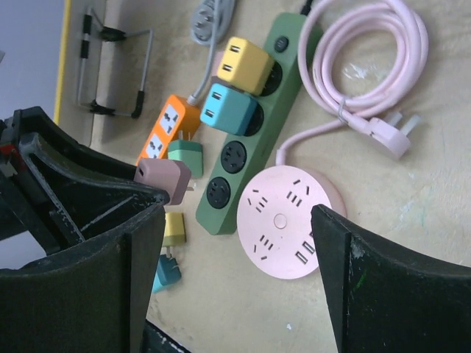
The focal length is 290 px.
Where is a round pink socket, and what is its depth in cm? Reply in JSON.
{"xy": [278, 198], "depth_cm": 28.0}
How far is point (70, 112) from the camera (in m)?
0.43
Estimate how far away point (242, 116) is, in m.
0.29
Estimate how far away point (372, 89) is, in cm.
25.6
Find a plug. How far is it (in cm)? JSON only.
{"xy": [246, 65], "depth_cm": 26.4}
